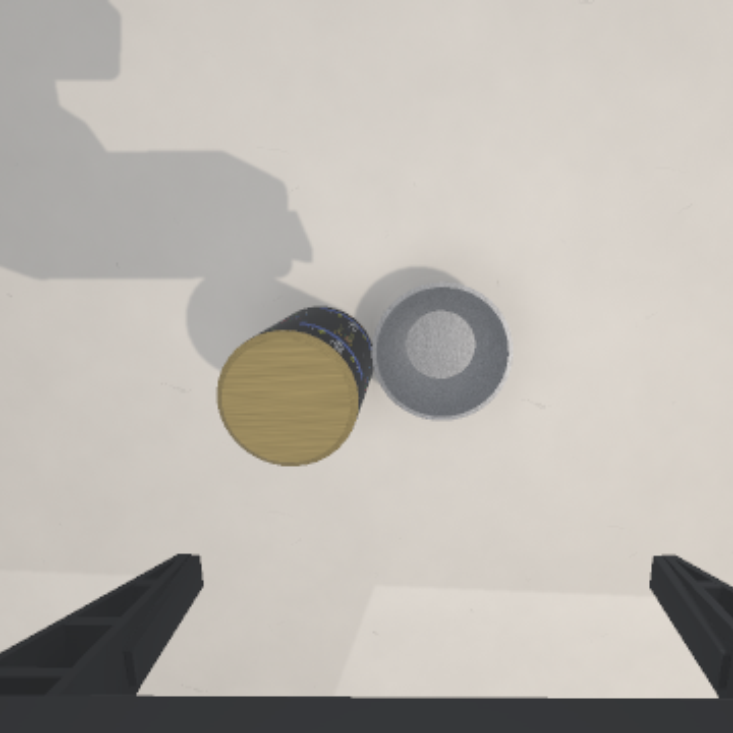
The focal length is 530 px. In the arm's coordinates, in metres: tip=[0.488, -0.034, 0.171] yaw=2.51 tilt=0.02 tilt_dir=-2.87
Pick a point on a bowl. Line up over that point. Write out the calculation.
Bowl: at (442, 351)
Where the gripper would land: (421, 351)
Offset right in the image: about 0.016 m
Offset up in the image: about 0.000 m
Image right, in the arm's axes = (cos(yaw), sin(yaw)) = (cos(2.51), sin(2.51)) = (-0.807, 0.590)
Image up, in the arm's axes = (-sin(yaw), cos(yaw)) = (-0.590, -0.807)
Move = offset right * image right + offset up * image up = 0.016 * (-0.807, 0.590) + 0.000 * (-0.590, -0.807) = (-0.013, 0.009) m
Target = tip + move = (0.488, -0.034) + (-0.013, 0.009) = (0.475, -0.025) m
Length of the move = sqrt((-0.013)^2 + 0.009^2) = 0.016 m
Lined up before moving (within 0.02 m)? 0.016 < 0.02, so yes
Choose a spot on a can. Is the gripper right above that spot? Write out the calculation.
Can: at (296, 387)
Where the gripper would land: (421, 351)
Offset right in the image: about -0.064 m
Offset up in the image: about 0.003 m
Image right, in the arm's axes = (cos(yaw), sin(yaw)) = (cos(2.51), sin(2.51)) = (-0.807, 0.590)
Image up, in the arm's axes = (-sin(yaw), cos(yaw)) = (-0.590, -0.807)
Move = offset right * image right + offset up * image up = -0.064 * (-0.807, 0.590) + 0.003 * (-0.590, -0.807) = (0.050, -0.040) m
Target = tip + move = (0.488, -0.034) + (0.050, -0.040) = (0.538, -0.074) m
Length of the move = sqrt(0.050^2 + (-0.040)^2) = 0.064 m
Lined up (within 0.02 m)? 0.064 >= 0.02, so no
